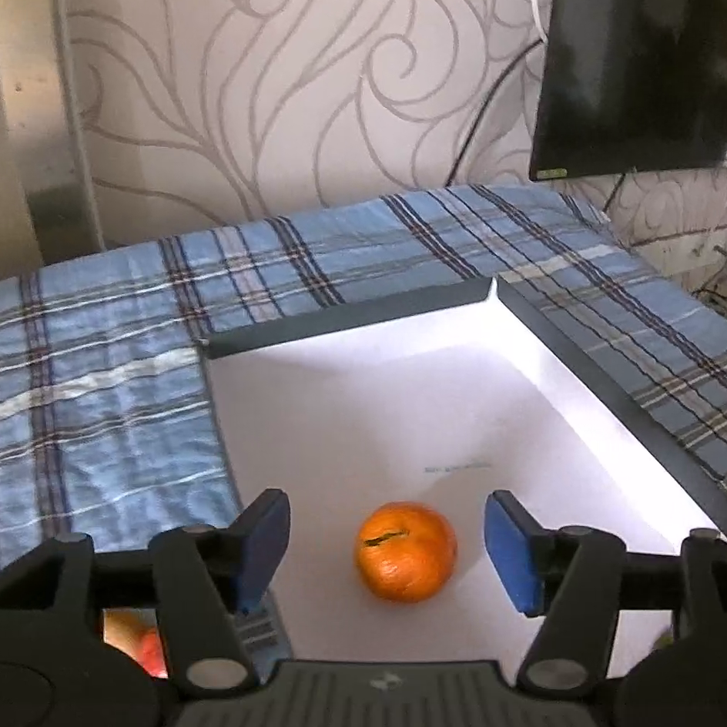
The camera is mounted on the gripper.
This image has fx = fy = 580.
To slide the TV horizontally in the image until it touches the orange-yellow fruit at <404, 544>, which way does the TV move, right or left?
left

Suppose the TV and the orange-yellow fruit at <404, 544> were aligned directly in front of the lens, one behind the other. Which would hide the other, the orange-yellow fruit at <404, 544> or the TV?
the orange-yellow fruit

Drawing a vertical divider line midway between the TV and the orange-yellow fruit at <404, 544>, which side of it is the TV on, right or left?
right

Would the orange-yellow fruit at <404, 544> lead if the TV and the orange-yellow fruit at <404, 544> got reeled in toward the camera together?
yes

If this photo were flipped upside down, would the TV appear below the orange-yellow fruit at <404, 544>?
yes

